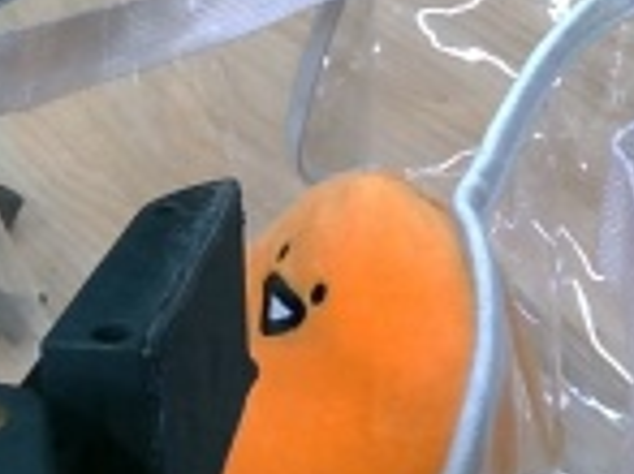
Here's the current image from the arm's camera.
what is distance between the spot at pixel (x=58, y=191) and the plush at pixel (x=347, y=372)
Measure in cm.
around 26.6 cm
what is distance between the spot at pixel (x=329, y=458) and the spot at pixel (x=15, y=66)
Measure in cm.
around 14.6 cm
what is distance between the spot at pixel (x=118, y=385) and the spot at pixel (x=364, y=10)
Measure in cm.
around 30.4 cm
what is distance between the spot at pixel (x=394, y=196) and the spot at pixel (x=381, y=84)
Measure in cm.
around 14.4 cm
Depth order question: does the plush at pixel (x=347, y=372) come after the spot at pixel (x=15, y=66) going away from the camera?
no
